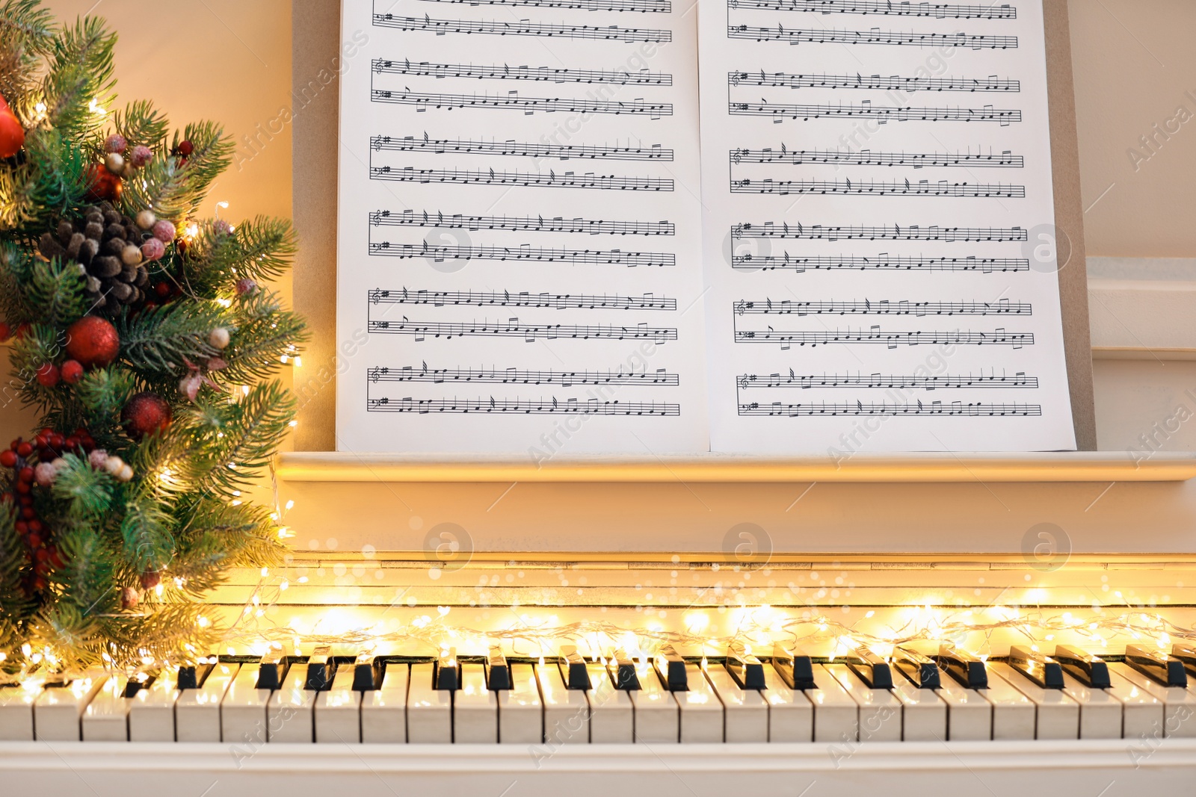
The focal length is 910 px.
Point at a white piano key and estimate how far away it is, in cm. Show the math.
Position in the image: (1044, 703)
Opposite edges: (990, 662), (1079, 735)
Apparent size = sqrt((1079 - 990)**2 + (735 - 662)**2) = 115 px
Physical size ~ 6.1 cm
Distance from the camera = focal length * physical size / apparent size = 910 * 6.1 / 115 = 48.3 cm
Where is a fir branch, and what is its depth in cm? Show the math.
Position in the image: (79, 77)
Opposite edges: (69, 133), (91, 17)
Apparent size = sqrt((91 - 69)**2 + (133 - 17)**2) = 118 px
Physical size ~ 6.0 cm
Distance from the camera = focal length * physical size / apparent size = 910 * 6.0 / 118 = 46.3 cm
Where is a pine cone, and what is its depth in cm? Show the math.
Position in the image: (103, 255)
Opposite edges: (63, 219), (141, 302)
Apparent size = sqrt((141 - 63)**2 + (302 - 219)**2) = 114 px
Physical size ~ 5.6 cm
Distance from the camera = focal length * physical size / apparent size = 910 * 5.6 / 114 = 44.7 cm
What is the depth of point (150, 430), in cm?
46.0
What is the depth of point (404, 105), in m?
0.566
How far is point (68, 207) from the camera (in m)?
0.461
